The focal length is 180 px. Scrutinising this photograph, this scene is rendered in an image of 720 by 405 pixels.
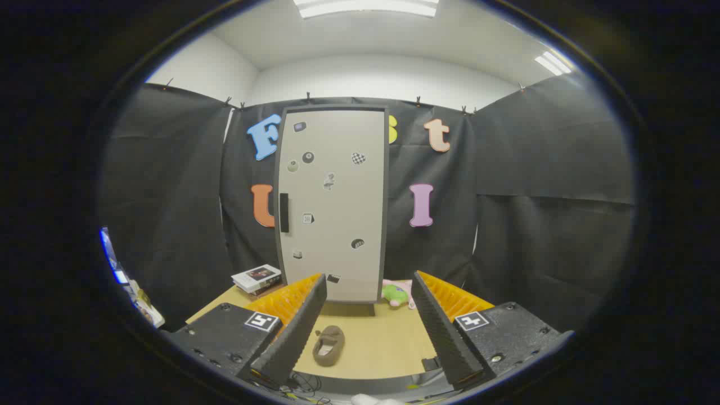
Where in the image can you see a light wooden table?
(387, 343)

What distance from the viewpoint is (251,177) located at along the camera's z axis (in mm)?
1107

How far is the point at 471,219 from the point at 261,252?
5.016 feet

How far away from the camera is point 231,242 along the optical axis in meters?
1.098

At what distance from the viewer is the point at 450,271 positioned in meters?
1.228

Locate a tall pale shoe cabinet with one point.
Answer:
(332, 205)

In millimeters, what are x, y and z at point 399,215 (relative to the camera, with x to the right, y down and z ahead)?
(225, 80, 1193)

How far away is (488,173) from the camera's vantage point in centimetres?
90.2

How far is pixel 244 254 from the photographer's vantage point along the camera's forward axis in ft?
3.673

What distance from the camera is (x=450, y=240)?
1218 millimetres

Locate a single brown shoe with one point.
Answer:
(329, 345)

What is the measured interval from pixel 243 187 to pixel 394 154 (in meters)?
1.096

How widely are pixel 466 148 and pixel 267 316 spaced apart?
54.31 inches

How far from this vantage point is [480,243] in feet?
3.216

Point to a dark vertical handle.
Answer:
[284,212]

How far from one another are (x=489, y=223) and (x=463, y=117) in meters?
0.891

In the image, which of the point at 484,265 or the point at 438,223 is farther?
the point at 438,223

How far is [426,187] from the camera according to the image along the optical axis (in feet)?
3.811

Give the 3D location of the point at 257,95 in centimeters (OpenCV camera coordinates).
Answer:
(-97.9, -113.7, 110.8)
